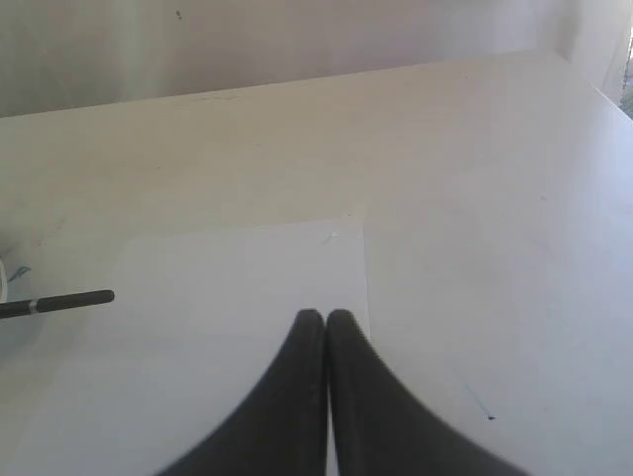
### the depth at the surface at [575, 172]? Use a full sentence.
The distance from the camera to the surface at [575, 172] is 43.9 cm.

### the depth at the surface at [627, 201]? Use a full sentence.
The distance from the camera to the surface at [627, 201] is 39.8 cm.

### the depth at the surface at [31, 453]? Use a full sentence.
The distance from the camera to the surface at [31, 453] is 29.2 cm.

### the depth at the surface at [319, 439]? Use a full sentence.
The distance from the camera to the surface at [319, 439] is 9.4 cm.

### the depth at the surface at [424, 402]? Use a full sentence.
The distance from the camera to the surface at [424, 402] is 28.4 cm.

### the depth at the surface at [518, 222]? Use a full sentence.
The distance from the camera to the surface at [518, 222] is 39.6 cm.

